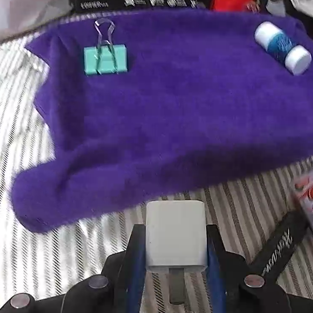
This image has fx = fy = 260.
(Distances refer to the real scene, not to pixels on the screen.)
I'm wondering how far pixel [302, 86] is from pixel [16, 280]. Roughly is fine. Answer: 0.34 metres.
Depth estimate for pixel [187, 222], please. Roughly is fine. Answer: 0.11 metres.
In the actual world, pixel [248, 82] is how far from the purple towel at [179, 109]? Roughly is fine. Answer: 0.10 metres.
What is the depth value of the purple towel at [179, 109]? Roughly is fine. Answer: 0.23 metres.
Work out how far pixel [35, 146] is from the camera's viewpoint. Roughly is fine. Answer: 0.20 metres.
